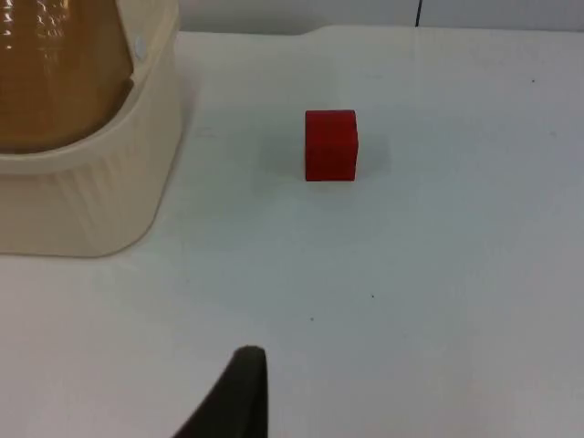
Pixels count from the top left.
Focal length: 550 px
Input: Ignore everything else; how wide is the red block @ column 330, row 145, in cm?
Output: About 5.0 cm.
